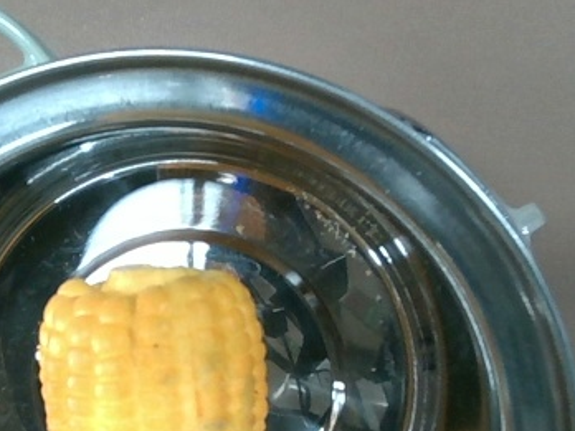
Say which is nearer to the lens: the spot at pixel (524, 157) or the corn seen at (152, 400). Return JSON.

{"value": "corn seen at (152, 400)"}

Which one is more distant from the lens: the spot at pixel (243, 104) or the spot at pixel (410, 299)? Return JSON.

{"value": "spot at pixel (410, 299)"}

